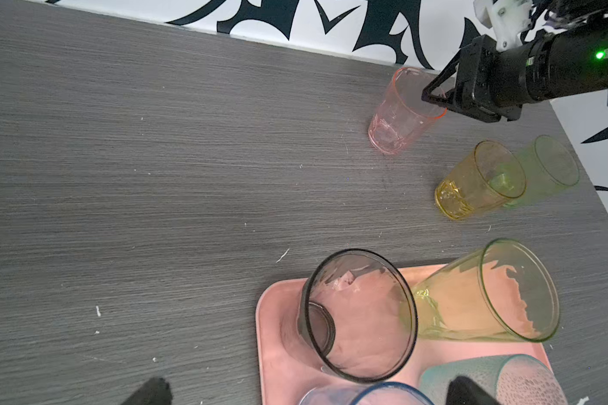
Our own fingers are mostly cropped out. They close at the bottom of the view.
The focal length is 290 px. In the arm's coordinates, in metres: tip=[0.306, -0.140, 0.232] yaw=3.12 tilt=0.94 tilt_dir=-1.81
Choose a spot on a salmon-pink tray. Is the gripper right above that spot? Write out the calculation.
Salmon-pink tray: pixel (276, 386)
Spot straight below the gripper: (240, 385)
Error right in the picture ≈ 0.035 m
Error up in the picture ≈ -0.001 m
Picture right, in the arm's axes = (cos(yaw), sin(yaw)) = (cos(3.12), sin(3.12)) = (-1.000, 0.022)
Picture up, in the arm's axes = (-sin(yaw), cos(yaw)) = (-0.022, -1.000)
Move = error right × picture right + error up × picture up = 0.035 × (-1.000, 0.022) + (-0.001) × (-0.022, -1.000) = (-0.035, 0.002) m
Goal = tip + move = (0.306, -0.140) + (-0.035, 0.002) = (0.271, -0.138) m
Length of the move = √((-0.035)² + 0.002²) = 0.035 m
Lined up (within 0.02 m)? 0.035 ≥ 0.02, so no
